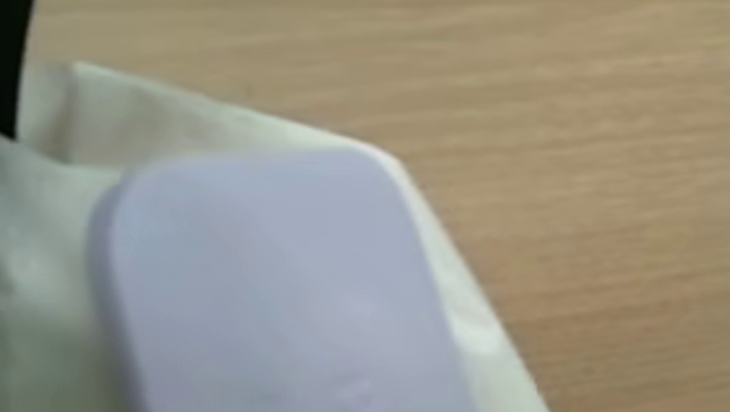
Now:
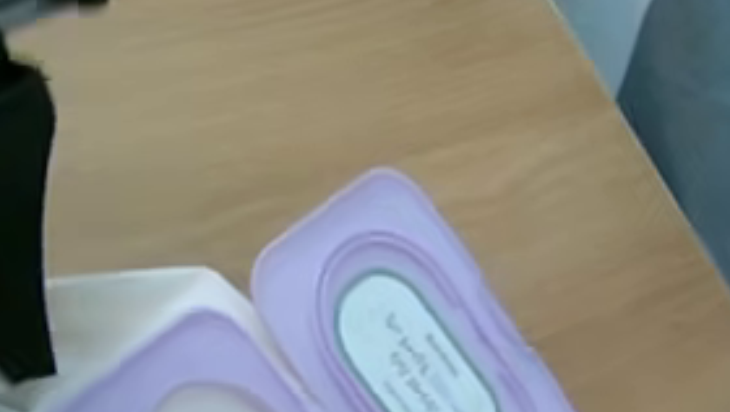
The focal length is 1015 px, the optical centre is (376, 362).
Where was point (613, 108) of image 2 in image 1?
out of view
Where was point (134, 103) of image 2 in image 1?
out of view
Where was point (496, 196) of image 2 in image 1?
out of view
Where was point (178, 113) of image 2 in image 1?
out of view
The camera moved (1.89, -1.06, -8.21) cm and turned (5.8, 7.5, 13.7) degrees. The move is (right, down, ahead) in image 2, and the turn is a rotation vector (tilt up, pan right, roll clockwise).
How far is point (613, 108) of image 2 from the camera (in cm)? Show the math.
Same point in image 1: out of view, so can't triangulate
Depth ≈ 45.0 cm
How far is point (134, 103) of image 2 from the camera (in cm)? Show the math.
Same point in image 1: out of view, so can't triangulate
Depth ≈ 35.7 cm
